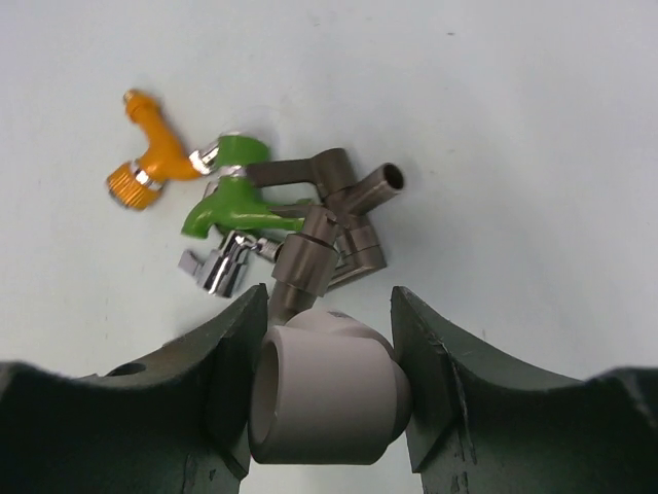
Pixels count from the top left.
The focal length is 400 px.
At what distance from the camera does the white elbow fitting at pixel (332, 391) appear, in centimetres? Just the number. 10.0
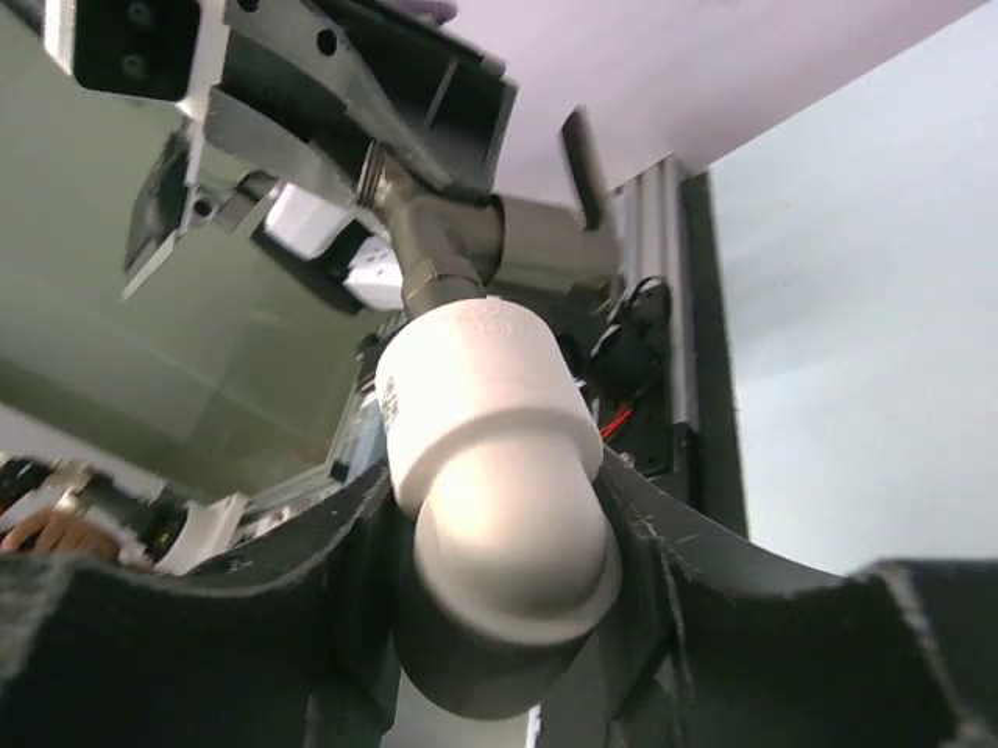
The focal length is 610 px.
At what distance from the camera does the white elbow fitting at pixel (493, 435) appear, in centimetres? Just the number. 11.4
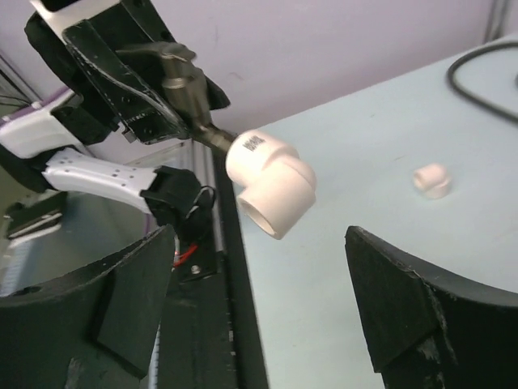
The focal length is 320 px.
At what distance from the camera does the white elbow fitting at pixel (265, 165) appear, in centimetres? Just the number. 18.2
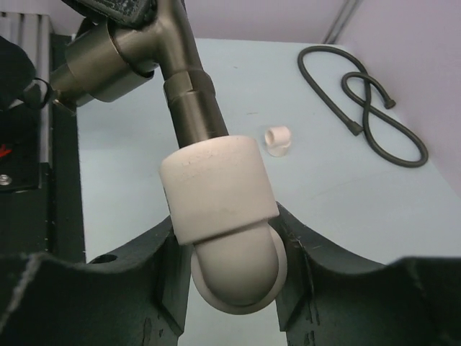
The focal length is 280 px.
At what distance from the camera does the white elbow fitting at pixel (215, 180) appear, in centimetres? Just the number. 9.6
